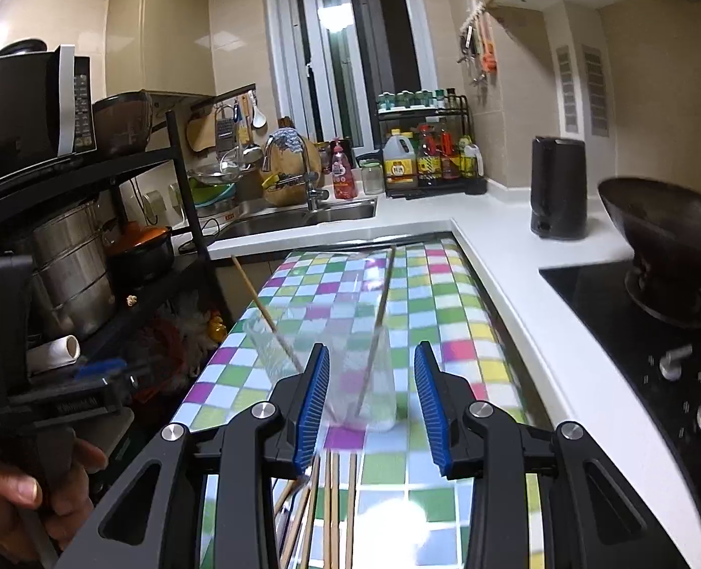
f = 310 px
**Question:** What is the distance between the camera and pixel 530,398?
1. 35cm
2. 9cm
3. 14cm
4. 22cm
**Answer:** 1. 35cm

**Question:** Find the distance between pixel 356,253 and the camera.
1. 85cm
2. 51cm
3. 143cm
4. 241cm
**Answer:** 1. 85cm

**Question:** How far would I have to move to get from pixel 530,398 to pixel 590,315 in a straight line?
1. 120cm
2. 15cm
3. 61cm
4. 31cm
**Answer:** 2. 15cm

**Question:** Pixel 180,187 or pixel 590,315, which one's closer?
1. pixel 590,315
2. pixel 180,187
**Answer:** 1. pixel 590,315

